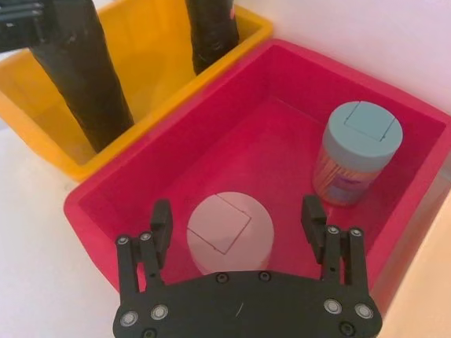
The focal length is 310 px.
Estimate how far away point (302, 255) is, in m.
0.24
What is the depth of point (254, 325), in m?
0.10
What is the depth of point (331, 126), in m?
0.21
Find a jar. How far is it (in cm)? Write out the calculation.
Pixel: (230, 237)
Opposite edges: (187, 235), (273, 228)
Size in the image = sqrt((273 - 187)^2 + (235 - 228)^2) = 86 px
Real size ≈ 4.9 cm
Distance = focal length * real size / size in the image = 310 * 4.9 / 86 = 17.7 cm
